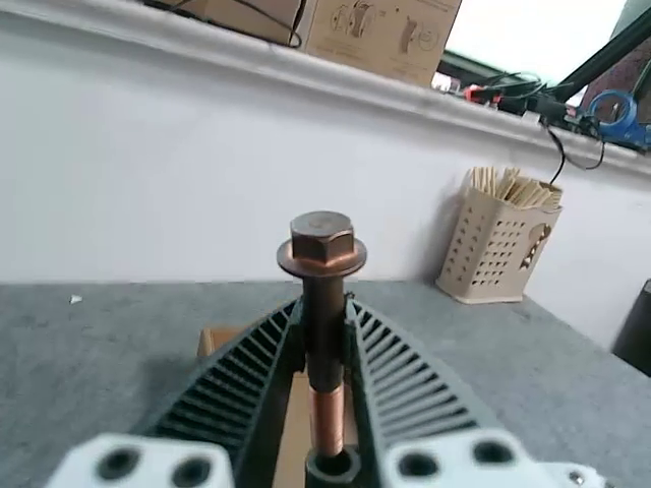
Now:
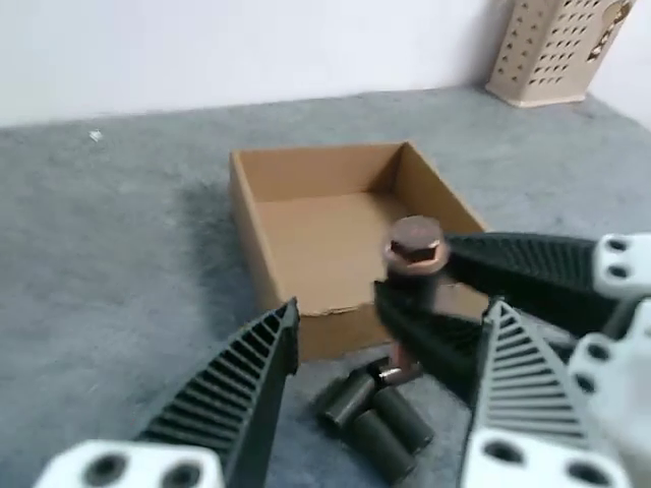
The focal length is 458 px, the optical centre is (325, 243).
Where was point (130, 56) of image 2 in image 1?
[125, 234]
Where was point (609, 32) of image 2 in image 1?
[536, 246]
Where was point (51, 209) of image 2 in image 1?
[18, 371]
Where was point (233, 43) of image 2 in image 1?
[218, 230]
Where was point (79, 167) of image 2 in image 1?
[54, 330]
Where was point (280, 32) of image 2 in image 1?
[260, 225]
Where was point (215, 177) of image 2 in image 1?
[182, 353]
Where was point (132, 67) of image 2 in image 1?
[125, 243]
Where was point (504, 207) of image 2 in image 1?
hidden
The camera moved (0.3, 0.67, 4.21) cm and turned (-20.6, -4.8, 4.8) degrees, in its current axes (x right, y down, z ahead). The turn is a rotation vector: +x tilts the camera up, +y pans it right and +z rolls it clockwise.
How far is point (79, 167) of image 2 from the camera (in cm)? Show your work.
Match in image 1: (54, 330)
Lens distortion: small
With the camera's turn undone = (54, 330) rotated by (20.6, 4.8, -4.8) degrees = (107, 183)
Shift in x = 107 - 79 = 28 px
Pixels from centre = 107 - 325 = -218 px
Depth = (focal length * move right - pixels from centre * move ahead) / shift = (458 * 0.3 - (-218) * 4.21) / 28 = (137.4 - (-917.78)) / 28 = 1055.18 / 28 = 37.7 cm
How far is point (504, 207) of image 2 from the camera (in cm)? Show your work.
Match in image 1: hidden, so can't triangulate
Estimated depth: about 43.3 cm
